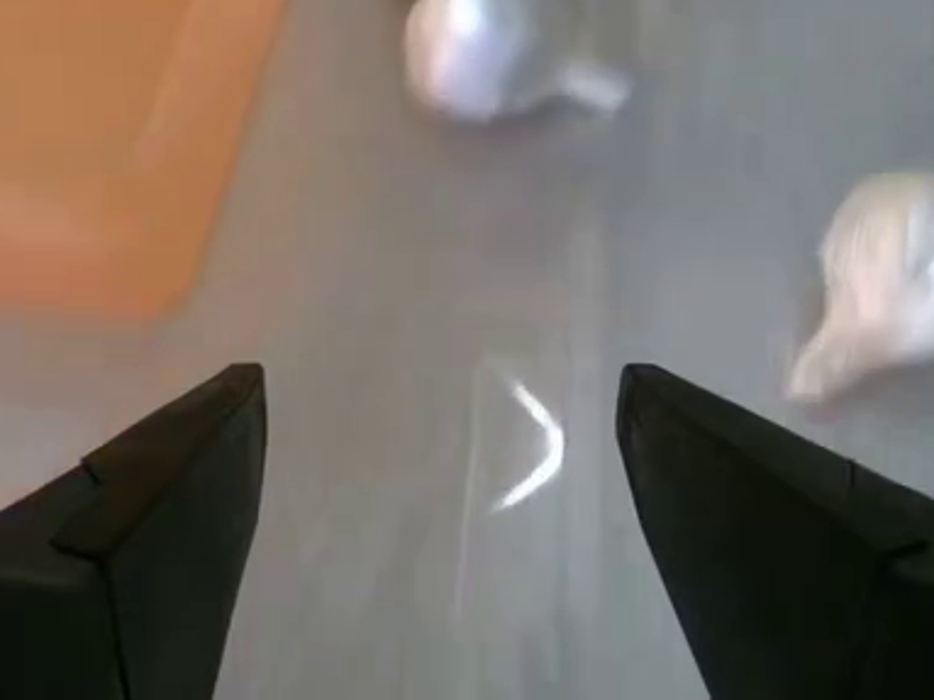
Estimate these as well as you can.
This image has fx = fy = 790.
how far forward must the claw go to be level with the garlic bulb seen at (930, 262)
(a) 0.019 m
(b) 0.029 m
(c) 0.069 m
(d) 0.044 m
c
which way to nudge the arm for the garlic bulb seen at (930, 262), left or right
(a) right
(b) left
a
